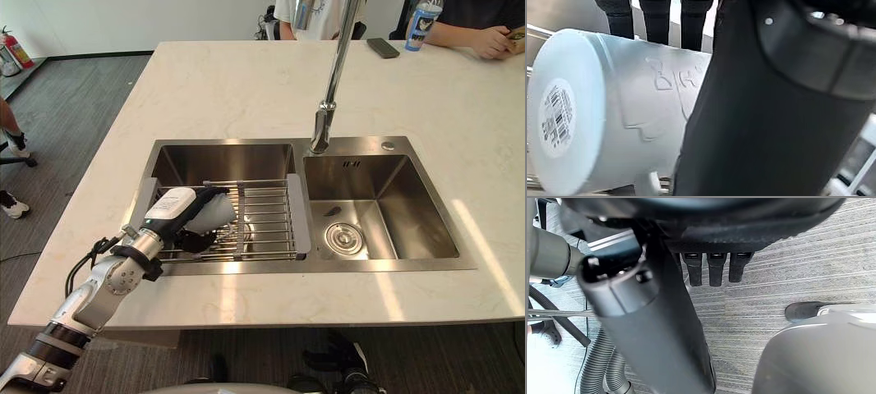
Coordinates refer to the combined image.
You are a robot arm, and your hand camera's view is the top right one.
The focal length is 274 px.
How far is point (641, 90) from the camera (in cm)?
9.5
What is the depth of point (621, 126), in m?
0.088
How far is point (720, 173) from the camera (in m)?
0.061
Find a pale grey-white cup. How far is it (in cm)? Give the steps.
Location: (592, 111)
Edge pixels: (594, 191), (625, 39)
Apparent size = √((625 − 594)² + (191 − 39)²) = 155 px
True size ≈ 5.3 cm
Depth = focal length × true size ÷ apparent size = 274 × 5.3 ÷ 155 = 9.4 cm
